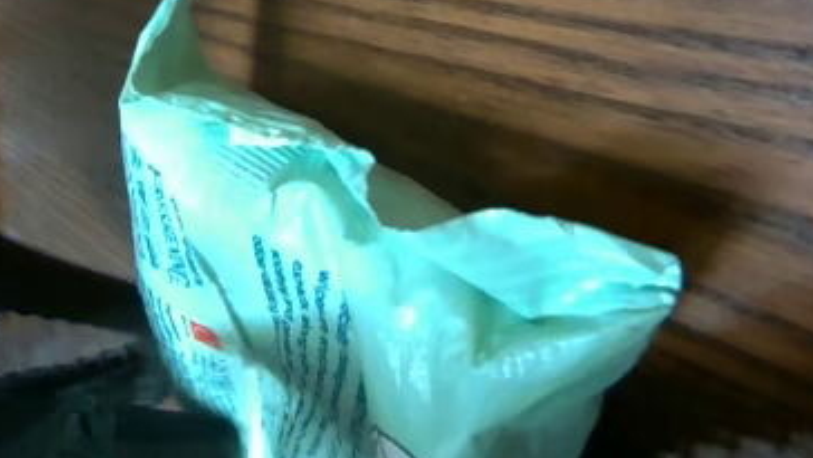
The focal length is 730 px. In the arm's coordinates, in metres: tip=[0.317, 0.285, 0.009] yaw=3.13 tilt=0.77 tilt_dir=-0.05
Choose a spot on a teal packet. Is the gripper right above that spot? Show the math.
Teal packet: at (403, 336)
Going straight down, the gripper lands at: (334, 434)
Offset right in the image ≈ 0.013 m
Offset up in the image ≈ 0.024 m
Image right, in the arm's axes = (cos(yaw), sin(yaw)) = (cos(3.13), sin(3.13)) = (-1.000, 0.012)
Image up, in the arm's axes = (-sin(yaw), cos(yaw)) = (-0.012, -1.000)
Move = offset right × image right + offset up × image up = 0.013 × (-1.000, 0.012) + 0.024 × (-0.012, -1.000) = (-0.013, -0.024) m
Target = tip + move = (0.317, 0.285) + (-0.013, -0.024) = (0.304, 0.261) m
Length of the move = √((-0.013)² + (-0.024)²) = 0.027 m
Lined up (within 0.02 m)? 0.027 ≥ 0.02, so no
